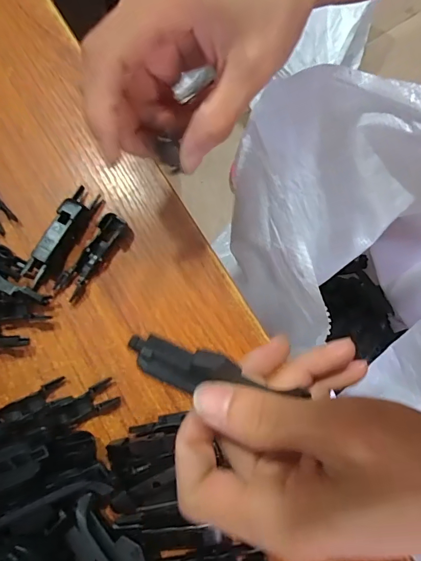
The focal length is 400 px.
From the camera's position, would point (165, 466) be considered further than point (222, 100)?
Yes

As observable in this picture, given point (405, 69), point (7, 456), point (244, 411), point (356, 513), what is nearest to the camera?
point (356, 513)

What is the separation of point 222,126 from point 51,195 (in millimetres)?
124

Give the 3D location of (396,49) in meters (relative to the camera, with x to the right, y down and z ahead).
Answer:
(0.396, -0.492, 0.861)

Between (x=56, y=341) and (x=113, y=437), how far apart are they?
63 millimetres

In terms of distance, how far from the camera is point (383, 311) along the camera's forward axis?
0.45m

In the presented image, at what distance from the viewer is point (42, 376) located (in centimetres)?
23.1

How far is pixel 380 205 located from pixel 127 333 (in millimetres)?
220

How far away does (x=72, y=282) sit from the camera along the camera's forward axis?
0.24 m

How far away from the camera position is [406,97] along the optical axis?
0.852 feet

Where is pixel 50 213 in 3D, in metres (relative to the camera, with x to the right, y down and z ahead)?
(-0.098, -0.041, 0.248)

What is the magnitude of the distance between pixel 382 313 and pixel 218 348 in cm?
28.9

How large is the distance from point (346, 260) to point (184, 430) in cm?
24.5

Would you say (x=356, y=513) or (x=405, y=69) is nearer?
(x=356, y=513)

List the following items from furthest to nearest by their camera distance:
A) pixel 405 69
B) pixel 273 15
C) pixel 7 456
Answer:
pixel 405 69 > pixel 7 456 > pixel 273 15

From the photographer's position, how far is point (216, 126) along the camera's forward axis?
183 millimetres

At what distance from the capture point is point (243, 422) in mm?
144

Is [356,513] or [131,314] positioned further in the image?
[131,314]

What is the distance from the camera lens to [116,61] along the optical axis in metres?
0.15

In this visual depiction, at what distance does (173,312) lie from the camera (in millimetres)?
233

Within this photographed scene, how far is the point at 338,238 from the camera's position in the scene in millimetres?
351

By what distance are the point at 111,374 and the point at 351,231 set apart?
0.758 ft

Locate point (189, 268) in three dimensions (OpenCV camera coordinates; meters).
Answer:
(-0.012, -0.007, 0.237)
